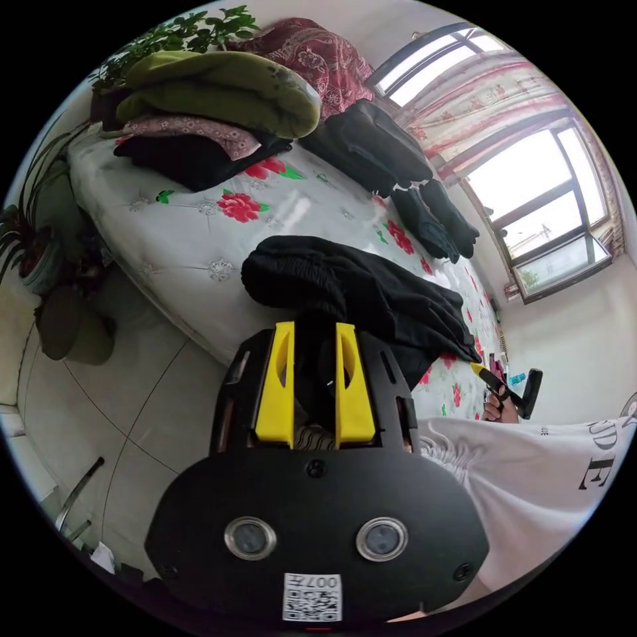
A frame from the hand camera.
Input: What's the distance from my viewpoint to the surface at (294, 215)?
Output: 30.4 centimeters
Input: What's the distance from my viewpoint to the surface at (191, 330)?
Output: 20.2 centimeters
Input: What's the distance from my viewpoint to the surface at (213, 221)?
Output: 21.0 centimeters
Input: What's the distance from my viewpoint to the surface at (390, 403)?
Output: 7.2 centimeters
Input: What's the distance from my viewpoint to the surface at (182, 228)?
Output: 18.4 centimeters
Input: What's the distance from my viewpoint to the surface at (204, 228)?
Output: 20.0 centimeters
